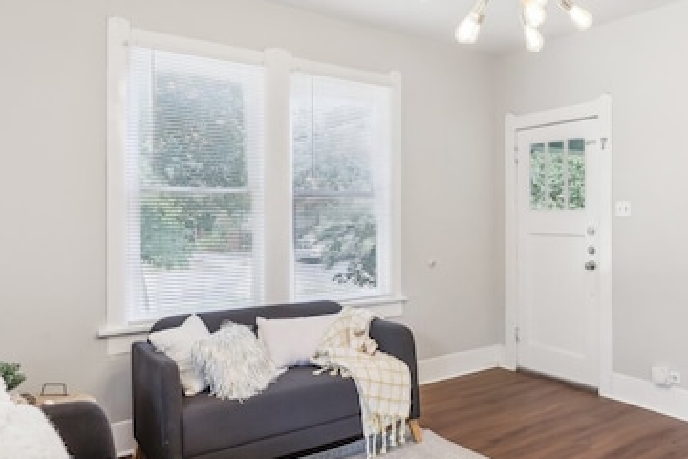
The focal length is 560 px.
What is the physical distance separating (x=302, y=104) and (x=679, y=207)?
260 centimetres

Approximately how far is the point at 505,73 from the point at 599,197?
4.67ft

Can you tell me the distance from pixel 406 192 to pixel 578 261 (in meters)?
1.42

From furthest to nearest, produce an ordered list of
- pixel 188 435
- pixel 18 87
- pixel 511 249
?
1. pixel 511 249
2. pixel 18 87
3. pixel 188 435

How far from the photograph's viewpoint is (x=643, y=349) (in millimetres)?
3617

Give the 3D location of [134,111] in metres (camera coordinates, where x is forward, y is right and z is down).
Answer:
(3.37, -1.15, -0.67)

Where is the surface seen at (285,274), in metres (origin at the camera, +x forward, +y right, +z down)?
(3.81, -0.35, 0.29)

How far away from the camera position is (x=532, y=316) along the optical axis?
4.47 metres

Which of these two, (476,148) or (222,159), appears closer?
(222,159)

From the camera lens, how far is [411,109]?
4.30 m

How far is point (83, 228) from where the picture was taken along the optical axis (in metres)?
3.27

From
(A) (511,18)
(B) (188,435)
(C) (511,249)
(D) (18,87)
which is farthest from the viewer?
(C) (511,249)

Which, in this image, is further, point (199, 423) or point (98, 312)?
point (98, 312)

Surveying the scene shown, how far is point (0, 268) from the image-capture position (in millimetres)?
3111

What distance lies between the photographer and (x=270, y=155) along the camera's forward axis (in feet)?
12.2

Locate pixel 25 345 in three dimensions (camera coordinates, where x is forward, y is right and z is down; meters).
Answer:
(3.17, -1.58, 0.58)

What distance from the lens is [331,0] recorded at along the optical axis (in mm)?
3627

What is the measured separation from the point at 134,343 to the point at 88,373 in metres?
0.27

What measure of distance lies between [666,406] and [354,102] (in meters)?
2.98

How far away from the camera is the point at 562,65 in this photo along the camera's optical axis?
4.13m

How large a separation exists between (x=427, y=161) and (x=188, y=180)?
181cm

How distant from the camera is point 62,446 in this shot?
192cm
